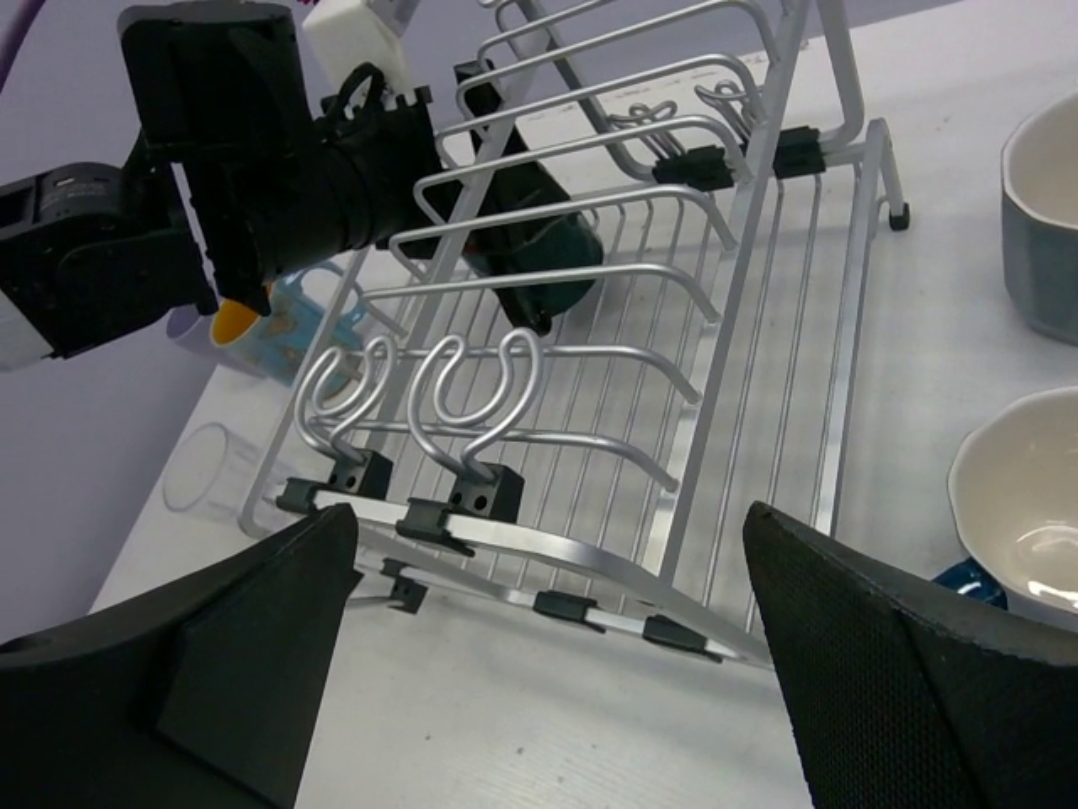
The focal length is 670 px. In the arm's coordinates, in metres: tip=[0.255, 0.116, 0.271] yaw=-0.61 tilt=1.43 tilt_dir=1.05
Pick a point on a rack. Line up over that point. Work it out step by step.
Rack: at (701, 371)
Going straight down, the gripper lands at: (643, 559)
Gap right in the image ~ 0.024 m
Gap up in the image ~ 0.057 m
Image right, in the arm's axes = (cos(yaw), sin(yaw)) = (cos(-0.61), sin(-0.61)) = (0.820, -0.573)
Image up, in the arm's axes = (-sin(yaw), cos(yaw)) = (0.573, 0.820)
Move = gap right * image right + gap up * image up = 0.024 * (0.820, -0.573) + 0.057 * (0.573, 0.820) = (0.052, 0.033) m
New position = tip + move = (0.255, 0.116) + (0.052, 0.033) = (0.307, 0.149) m
Distance to move = sqrt(0.052**2 + 0.033**2) = 0.062 m
Already lined up (within 0.02 m)? 0.062 >= 0.02, so no
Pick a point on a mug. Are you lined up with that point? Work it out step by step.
Mug: at (1041, 147)
Going straight down, the gripper lands at: (643, 559)
Gap right in the image ~ 0.160 m
Gap up in the image ~ 0.190 m
Image right, in the arm's axes = (cos(yaw), sin(yaw)) = (cos(-0.61), sin(-0.61)) = (0.820, -0.573)
Image up, in the arm's axes = (-sin(yaw), cos(yaw)) = (0.573, 0.820)
Move = gap right * image right + gap up * image up = 0.160 * (0.820, -0.573) + 0.190 * (0.573, 0.820) = (0.240, 0.064) m
New position = tip + move = (0.255, 0.116) + (0.240, 0.064) = (0.495, 0.180) m
Distance to move = sqrt(0.240**2 + 0.064**2) = 0.248 m
Lined up (within 0.02 m)? 0.248 >= 0.02, so no
